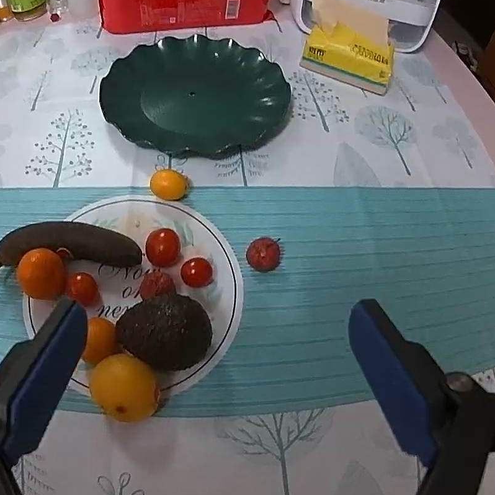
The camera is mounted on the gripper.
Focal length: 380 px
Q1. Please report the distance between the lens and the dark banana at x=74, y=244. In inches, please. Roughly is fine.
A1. 13 inches.

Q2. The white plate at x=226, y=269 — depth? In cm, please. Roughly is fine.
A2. About 34 centimetres.

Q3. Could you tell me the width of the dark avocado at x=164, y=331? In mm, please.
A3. Approximately 66 millimetres.

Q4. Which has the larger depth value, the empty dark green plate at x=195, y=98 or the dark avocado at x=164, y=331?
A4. The empty dark green plate is deeper.

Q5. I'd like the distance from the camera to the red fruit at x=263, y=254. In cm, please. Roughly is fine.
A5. The camera is 33 centimetres from the red fruit at x=263, y=254.

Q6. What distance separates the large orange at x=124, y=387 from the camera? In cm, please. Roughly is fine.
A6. 23 centimetres from the camera.

